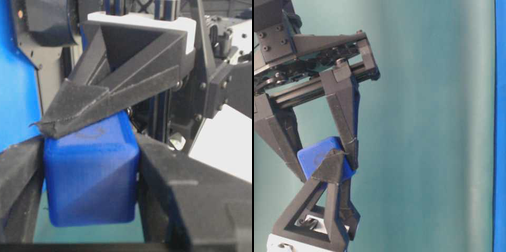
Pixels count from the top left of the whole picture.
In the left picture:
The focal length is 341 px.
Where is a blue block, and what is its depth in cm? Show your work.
Location: (90, 178)
Endpoints: (88, 125), (96, 224)
Size in the image = √((96 - 88)² + (224 - 125)²) = 99 px
Actual size ≈ 3.9 cm
Depth = focal length × actual size / size in the image = 341 × 3.9 / 99 = 13.4 cm
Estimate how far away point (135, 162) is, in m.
0.13
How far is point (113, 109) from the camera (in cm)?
14.5
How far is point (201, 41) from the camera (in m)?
0.19
